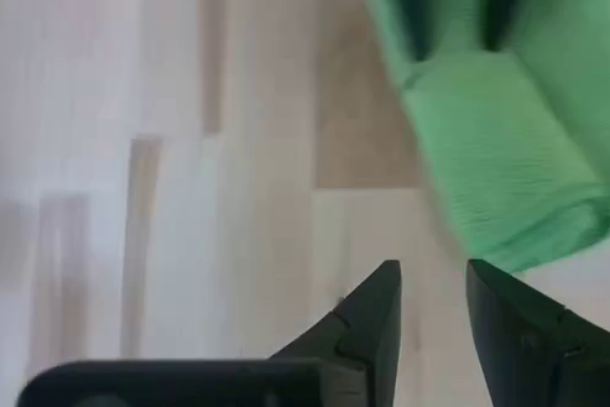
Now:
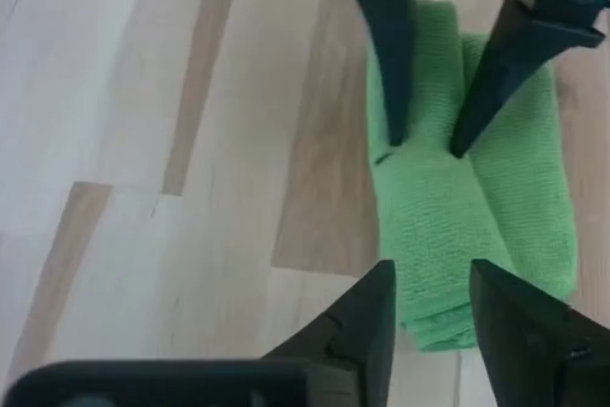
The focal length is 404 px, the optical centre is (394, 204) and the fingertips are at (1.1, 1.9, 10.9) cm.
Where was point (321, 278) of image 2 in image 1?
[365, 195]
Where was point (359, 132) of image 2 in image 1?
[378, 50]
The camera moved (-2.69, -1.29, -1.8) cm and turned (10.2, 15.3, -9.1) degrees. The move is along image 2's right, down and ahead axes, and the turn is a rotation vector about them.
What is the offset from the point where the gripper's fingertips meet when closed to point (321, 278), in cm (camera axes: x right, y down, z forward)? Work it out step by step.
Match in image 1: (365, 195)
Lens distortion: small
With the camera's turn undone = (365, 195) rotated by (-10.2, -15.3, 9.1) degrees = (247, 255)
Disparity in x = 247 − 321 = -74 px
Pixels from centre = 247 − 394 = -147 px
Depth = (focal length × move right − pixels from centre × move ahead) ÷ disparity = (404 × (-2.69) − (-147) × (-1.8)) ÷ (-74) = (-1086.76 − 264.6) ÷ (-74) = -1351.36 ÷ (-74) = 18.3 cm
Right of the camera = (x − centre x) × depth ÷ focal length = (321 − 394) × 18.3 ÷ 404 = -3.3 cm
Down from the camera = (y − centre y) × depth ÷ focal length = (278 − 204) × 18.3 ÷ 404 = 3.4 cm
Offset = (right, down, depth) − fingertips = (-3.3, 3.4, 18.3) − (1.1, 1.9, 10.9) = (-4.4, 1.5, 7.4) cm
If I closed now, would that point be between the fingertips? no
